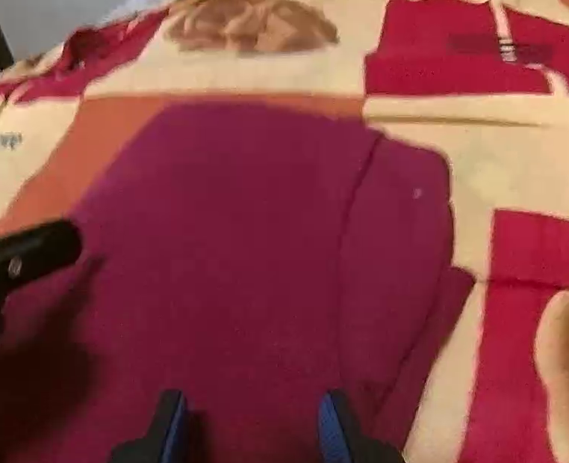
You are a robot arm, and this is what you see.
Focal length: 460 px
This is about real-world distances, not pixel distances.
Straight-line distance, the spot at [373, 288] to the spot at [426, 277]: 2.1 centimetres.
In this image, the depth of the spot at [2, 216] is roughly 31.4 centimetres.
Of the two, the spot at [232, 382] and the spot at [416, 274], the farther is the spot at [416, 274].
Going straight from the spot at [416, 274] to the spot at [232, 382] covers 7.4 centimetres.
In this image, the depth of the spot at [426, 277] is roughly 15.8 centimetres.
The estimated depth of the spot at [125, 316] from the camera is 15.9 centimetres.
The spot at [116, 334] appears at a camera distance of 15.3 centimetres.
